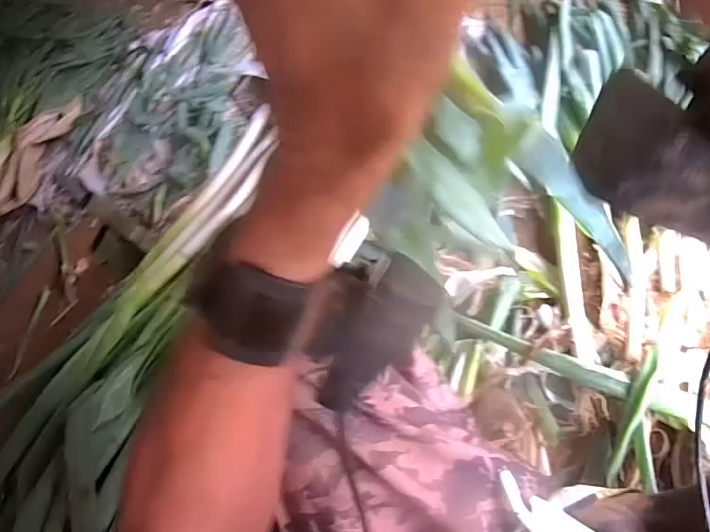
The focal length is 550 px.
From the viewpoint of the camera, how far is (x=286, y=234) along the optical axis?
0.184 m

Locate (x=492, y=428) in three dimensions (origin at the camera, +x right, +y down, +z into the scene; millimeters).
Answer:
(194, 230, 730)

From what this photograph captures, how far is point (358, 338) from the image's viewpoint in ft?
0.718

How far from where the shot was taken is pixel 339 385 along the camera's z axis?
229 mm

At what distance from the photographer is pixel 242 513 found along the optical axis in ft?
0.775

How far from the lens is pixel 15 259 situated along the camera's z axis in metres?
1.449

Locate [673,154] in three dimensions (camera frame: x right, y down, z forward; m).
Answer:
(0.060, -0.024, 0.091)

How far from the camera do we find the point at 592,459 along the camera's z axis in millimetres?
694

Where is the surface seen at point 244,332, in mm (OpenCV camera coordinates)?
(-40, 23, 193)

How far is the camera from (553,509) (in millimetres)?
396

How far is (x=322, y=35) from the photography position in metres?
0.153

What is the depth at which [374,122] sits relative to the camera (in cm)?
17.0
